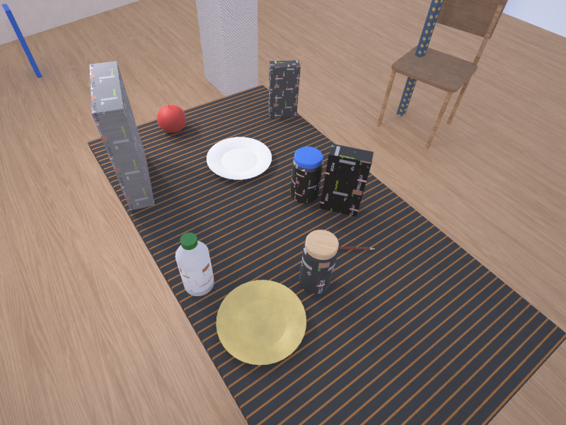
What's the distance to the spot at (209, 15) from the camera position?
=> About 254.6 centimeters from the camera.
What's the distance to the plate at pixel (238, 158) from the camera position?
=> About 104.7 centimeters from the camera.
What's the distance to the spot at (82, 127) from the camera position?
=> About 256.9 centimeters from the camera.
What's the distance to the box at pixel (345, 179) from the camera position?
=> About 84.6 centimeters from the camera.
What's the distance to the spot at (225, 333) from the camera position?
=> About 70.1 centimeters from the camera.
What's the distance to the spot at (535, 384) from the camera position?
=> About 155.3 centimeters from the camera.
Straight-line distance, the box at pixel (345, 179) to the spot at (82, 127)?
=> Approximately 235.8 centimeters.
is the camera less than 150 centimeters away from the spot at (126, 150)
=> yes
